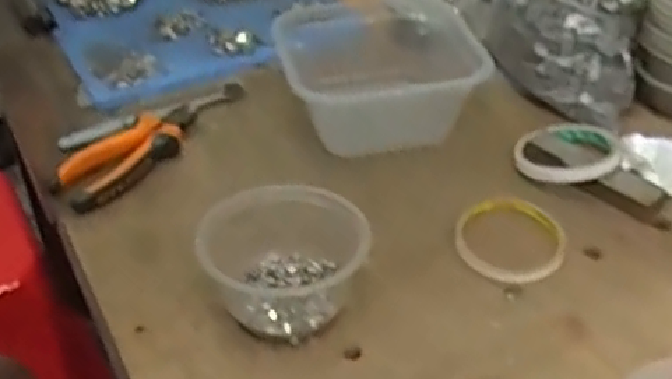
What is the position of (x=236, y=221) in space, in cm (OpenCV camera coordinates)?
(-7.0, 2.3, 58.3)

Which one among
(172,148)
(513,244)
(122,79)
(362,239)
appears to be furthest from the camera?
(122,79)

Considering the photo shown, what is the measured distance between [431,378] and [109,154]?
32.8 centimetres

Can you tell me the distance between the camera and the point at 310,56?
774 millimetres

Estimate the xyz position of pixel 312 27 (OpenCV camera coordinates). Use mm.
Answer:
(-22, -150, 768)

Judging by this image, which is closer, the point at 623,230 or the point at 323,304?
the point at 323,304

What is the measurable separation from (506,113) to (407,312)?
0.864 feet

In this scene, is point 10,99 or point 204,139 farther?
point 10,99

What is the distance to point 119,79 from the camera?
803 mm

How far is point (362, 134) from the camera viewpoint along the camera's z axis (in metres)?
0.680

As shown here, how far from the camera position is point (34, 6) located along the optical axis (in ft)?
2.973

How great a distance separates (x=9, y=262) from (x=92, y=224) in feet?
1.237

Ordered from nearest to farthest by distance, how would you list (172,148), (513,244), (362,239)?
(362,239), (513,244), (172,148)

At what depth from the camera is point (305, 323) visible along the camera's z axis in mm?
563

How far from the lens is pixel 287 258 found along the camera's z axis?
60.5 cm

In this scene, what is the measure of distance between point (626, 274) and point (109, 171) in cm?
41.2

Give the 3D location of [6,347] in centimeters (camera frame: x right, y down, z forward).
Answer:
(-40.3, 19.3, 101.5)

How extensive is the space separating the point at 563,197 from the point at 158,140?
33.9 centimetres

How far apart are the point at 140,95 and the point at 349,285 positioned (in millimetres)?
327

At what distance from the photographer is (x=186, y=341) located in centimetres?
57.1

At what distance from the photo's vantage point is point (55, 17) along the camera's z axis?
2.897 ft

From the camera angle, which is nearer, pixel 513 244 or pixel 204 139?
pixel 513 244

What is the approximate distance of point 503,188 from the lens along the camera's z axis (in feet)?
2.299
